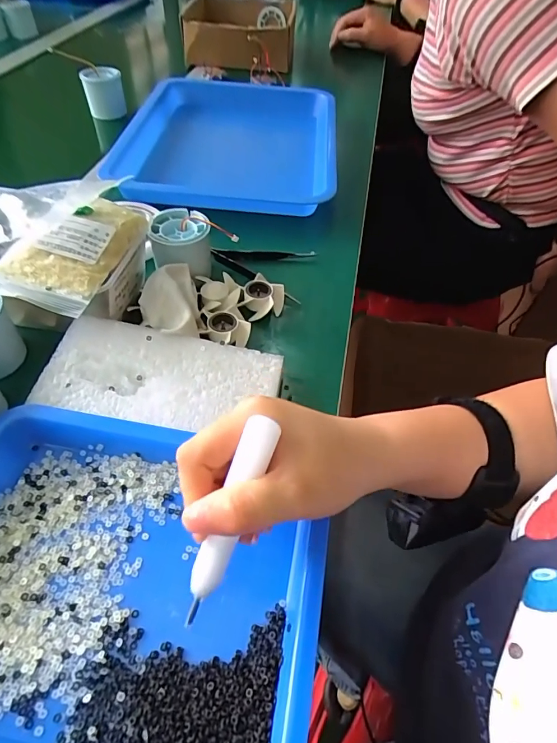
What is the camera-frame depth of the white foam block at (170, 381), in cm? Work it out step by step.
Edges: (51, 355), (275, 394)
True span across the line of sight ≈ 16.4 cm
Span in the image = √((275 − 51)² + (394 − 355)²) = 227 px
Focal length ≈ 430 px
Depth = focal length × true span / span in the image = 430 × 16.4 / 227 = 31.1 cm
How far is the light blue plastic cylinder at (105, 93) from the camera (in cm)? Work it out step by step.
Edges: (98, 66), (108, 121)
True span across the line of sight ≈ 8.1 cm
Span in the image = √((108 − 98)² + (121 − 66)²) = 56 px
Depth = focal length × true span / span in the image = 430 × 8.1 / 56 = 62.2 cm
